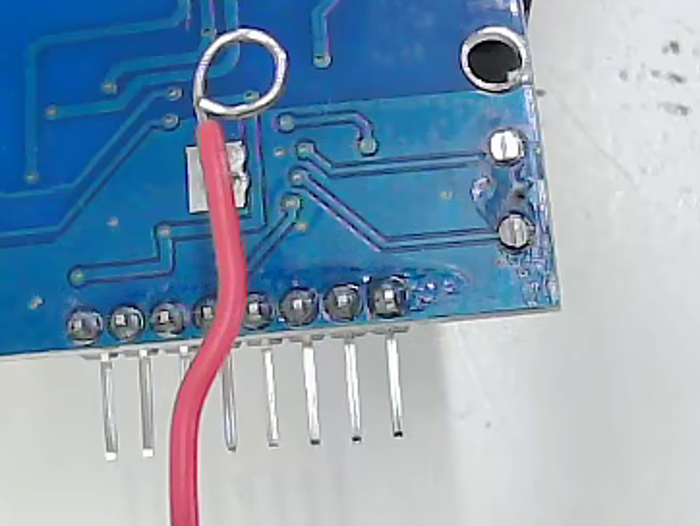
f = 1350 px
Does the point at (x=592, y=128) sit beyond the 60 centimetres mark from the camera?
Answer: Nope
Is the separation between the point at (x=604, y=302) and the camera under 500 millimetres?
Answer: Yep
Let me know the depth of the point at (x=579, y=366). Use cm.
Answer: 23.3 centimetres
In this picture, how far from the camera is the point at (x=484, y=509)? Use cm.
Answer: 23.0 centimetres
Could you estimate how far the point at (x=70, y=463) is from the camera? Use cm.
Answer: 23.4 centimetres
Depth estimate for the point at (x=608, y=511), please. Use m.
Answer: 0.228 metres
